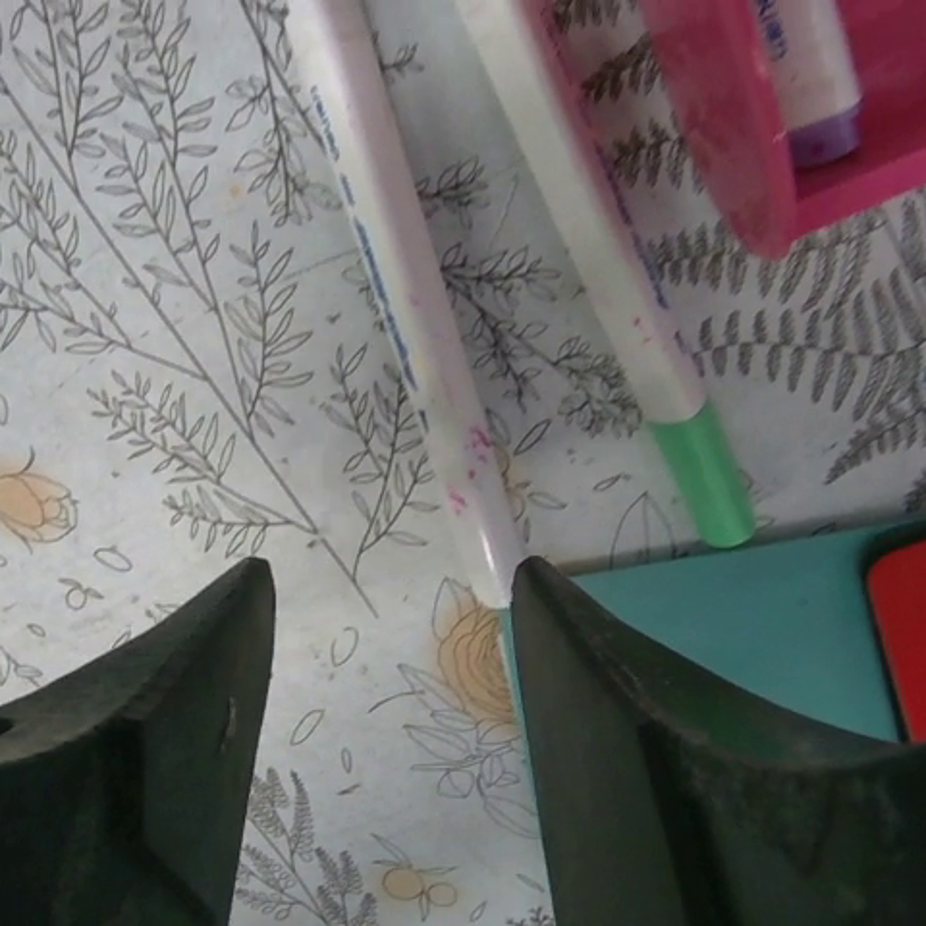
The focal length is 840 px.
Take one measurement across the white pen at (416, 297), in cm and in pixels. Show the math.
Physical size ≈ 1.2 cm
Endpoints: (381, 308), (444, 290)
Apparent size = √((444 − 381)² + (308 − 290)²) = 66 px
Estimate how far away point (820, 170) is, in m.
0.124
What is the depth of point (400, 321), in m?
0.153
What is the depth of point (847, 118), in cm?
12.0
